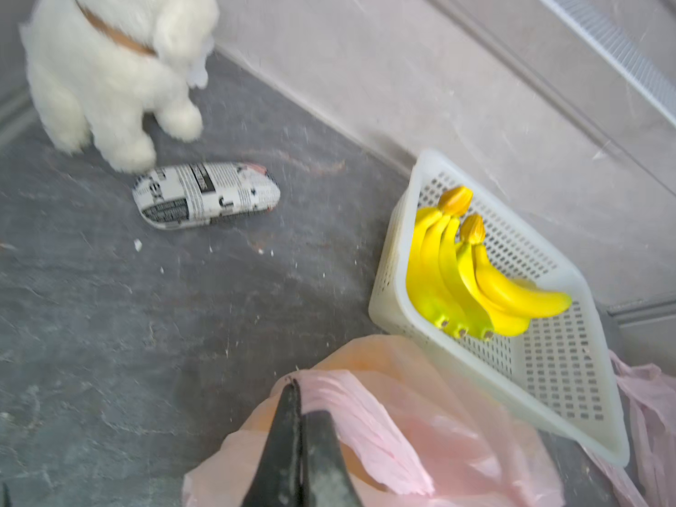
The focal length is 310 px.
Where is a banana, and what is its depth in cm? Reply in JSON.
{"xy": [529, 302], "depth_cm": 40.9}
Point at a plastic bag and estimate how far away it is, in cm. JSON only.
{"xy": [663, 407], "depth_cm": 54.7}
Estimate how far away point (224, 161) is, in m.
0.401
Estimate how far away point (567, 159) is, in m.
0.513
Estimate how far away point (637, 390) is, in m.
0.565
